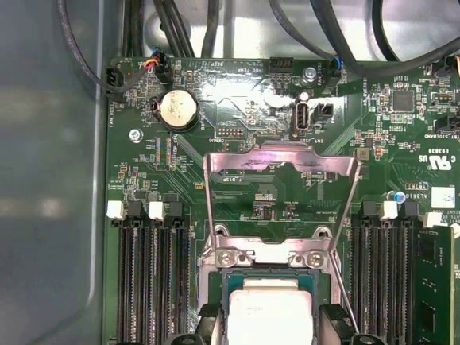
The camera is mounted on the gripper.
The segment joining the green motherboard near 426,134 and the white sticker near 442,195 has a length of 35 millimeters.
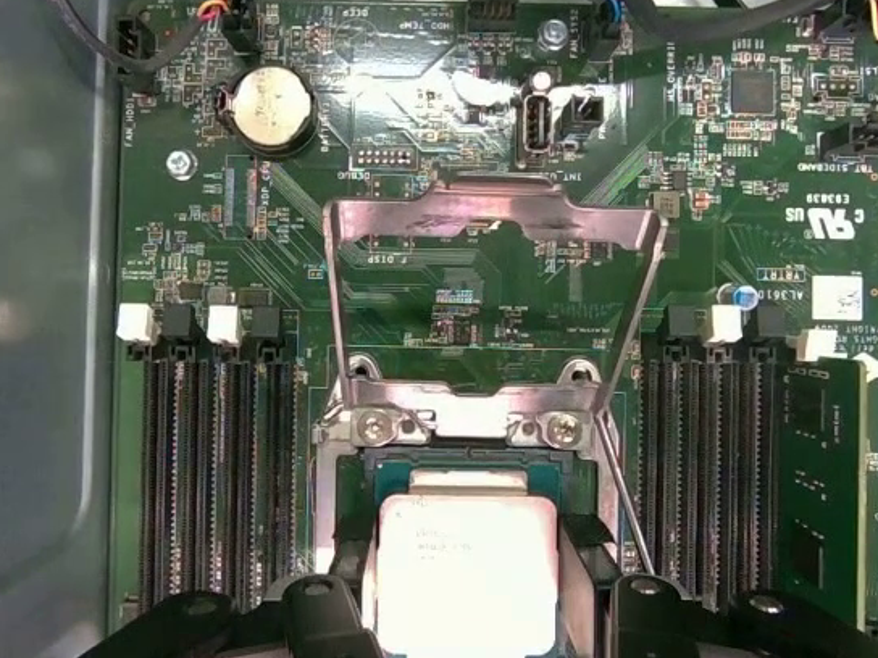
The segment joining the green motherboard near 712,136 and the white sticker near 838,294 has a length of 53 millimeters.
